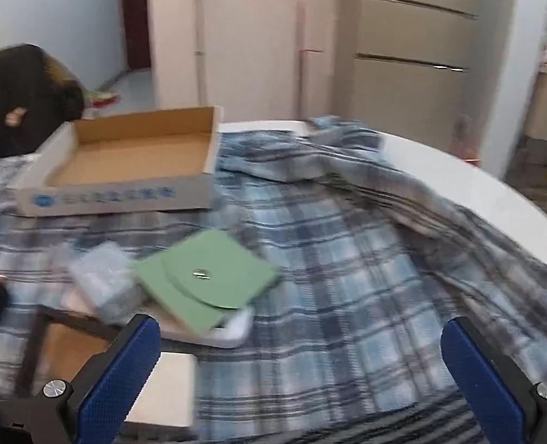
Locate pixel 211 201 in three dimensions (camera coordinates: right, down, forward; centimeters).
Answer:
(-6.0, -2.0, 32.2)

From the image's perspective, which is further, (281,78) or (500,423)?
(281,78)

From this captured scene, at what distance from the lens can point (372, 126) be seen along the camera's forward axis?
4.414ft

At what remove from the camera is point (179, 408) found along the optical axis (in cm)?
16.1

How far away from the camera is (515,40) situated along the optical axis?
1.09 m

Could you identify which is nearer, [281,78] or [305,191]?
[305,191]

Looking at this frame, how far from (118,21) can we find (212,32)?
3.04m

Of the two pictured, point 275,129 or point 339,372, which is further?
point 275,129

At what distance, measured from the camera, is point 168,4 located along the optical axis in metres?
1.36

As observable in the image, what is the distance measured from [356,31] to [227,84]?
30.39 inches

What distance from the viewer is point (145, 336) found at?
0.10 metres

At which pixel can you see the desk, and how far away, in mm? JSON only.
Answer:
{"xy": [489, 184], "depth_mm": 389}

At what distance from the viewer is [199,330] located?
0.19 metres

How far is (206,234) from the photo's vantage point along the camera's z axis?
10.42 inches

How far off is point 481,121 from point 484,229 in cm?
152.6

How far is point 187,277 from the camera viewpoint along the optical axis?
22.0cm

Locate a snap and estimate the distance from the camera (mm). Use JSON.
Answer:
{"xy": [205, 279], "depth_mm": 224}

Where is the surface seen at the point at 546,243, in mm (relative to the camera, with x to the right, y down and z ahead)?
(315, 25, 293)

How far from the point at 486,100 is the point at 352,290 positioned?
162.7 cm

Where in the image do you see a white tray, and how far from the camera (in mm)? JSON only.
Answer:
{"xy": [223, 331], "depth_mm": 205}
